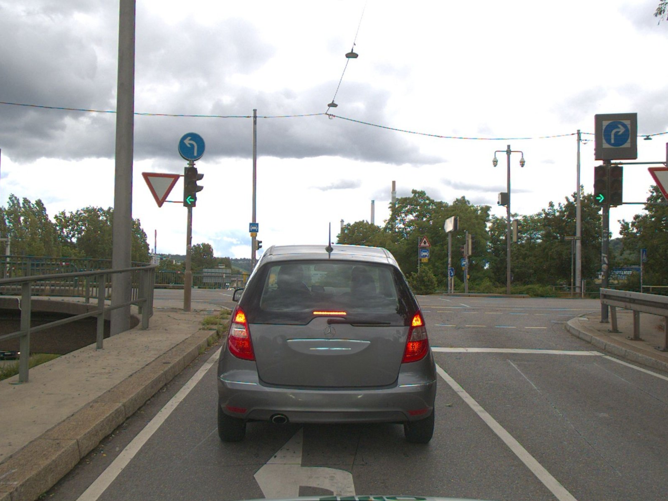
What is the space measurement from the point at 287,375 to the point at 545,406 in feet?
10.8

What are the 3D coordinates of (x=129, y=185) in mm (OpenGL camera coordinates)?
(-3502, 1051, -11534)

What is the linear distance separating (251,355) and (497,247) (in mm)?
51077

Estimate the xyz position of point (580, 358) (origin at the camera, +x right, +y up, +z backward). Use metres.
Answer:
(3.85, -1.61, -10.50)

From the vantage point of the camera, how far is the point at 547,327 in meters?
15.4

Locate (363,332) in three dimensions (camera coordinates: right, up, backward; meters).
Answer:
(0.22, -0.60, -5.13)

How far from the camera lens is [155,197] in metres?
14.7

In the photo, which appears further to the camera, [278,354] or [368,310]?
[368,310]

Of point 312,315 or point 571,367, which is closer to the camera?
point 312,315

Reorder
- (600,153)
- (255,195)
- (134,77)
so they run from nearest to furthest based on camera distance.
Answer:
(134,77) < (600,153) < (255,195)

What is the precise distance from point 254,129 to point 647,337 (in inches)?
1475

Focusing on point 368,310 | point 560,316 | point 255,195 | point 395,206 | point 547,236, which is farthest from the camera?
point 395,206

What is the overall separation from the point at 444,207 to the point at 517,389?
5408 cm

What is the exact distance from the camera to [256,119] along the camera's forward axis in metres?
46.5

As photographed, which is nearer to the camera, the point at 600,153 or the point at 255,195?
the point at 600,153

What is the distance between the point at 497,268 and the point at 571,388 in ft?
159

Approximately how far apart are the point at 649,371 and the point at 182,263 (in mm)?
31923

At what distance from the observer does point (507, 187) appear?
1160 inches

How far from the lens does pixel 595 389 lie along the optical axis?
25.9ft

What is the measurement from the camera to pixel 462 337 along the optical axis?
42.5ft

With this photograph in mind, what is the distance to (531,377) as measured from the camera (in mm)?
8598

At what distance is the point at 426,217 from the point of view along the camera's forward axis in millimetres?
71542

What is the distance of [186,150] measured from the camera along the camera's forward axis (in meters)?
15.3
